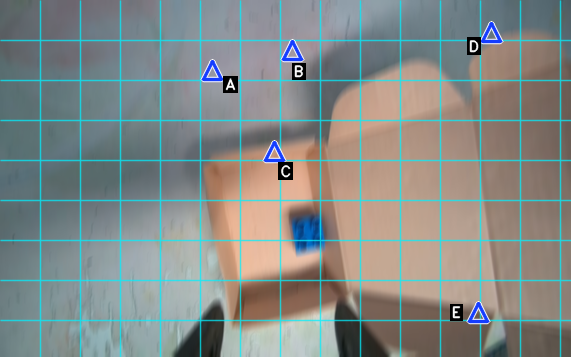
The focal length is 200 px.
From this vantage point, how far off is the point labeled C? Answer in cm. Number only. 19.9
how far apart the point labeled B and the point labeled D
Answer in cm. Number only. 24.8
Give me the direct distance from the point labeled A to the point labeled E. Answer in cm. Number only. 31.2
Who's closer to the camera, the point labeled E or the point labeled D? point labeled E
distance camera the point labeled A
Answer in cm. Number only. 22.4
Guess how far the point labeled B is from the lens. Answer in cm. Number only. 23.0
